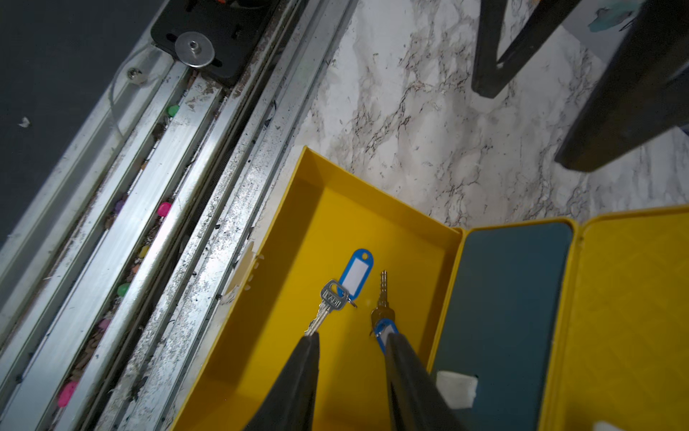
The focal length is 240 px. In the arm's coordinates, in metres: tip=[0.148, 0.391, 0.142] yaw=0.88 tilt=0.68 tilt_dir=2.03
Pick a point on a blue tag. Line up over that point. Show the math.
Blue tag: pixel (356, 274)
Spot straight below the gripper: (301, 295)
Offset right in the picture ≈ 0.051 m
Offset up in the picture ≈ 0.016 m
Picture right, in the arm's axes = (cos(yaw), sin(yaw)) = (cos(0.88), sin(0.88)) = (0.637, 0.771)
Picture up, in the arm's axes = (-sin(yaw), cos(yaw)) = (-0.771, 0.637)
Move = offset right × picture right + offset up × picture up = 0.051 × (0.637, 0.771) + 0.016 × (-0.771, 0.637) = (0.020, 0.050) m
Target = tip + move = (0.148, 0.391) + (0.020, 0.050) = (0.168, 0.441) m
Distance to move = √(0.020² + 0.050²) = 0.054 m
Already lined up (within 0.02 m)? 0.054 ≥ 0.02, so no
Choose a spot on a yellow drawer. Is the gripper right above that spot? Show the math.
Yellow drawer: pixel (335, 208)
Spot straight below the gripper: (301, 295)
Offset right in the picture ≈ 0.030 m
Offset up in the picture ≈ 0.075 m
Picture right, in the arm's axes = (cos(yaw), sin(yaw)) = (cos(0.88), sin(0.88)) = (0.637, 0.771)
Picture up, in the arm's axes = (-sin(yaw), cos(yaw)) = (-0.771, 0.637)
Move = offset right × picture right + offset up × picture up = 0.030 × (0.637, 0.771) + 0.075 × (-0.771, 0.637) = (-0.039, 0.071) m
Target = tip + move = (0.148, 0.391) + (-0.039, 0.071) = (0.109, 0.462) m
Distance to move = √((-0.039)² + 0.071²) = 0.081 m
Lined up (within 0.02 m)? 0.081 ≥ 0.02, so no
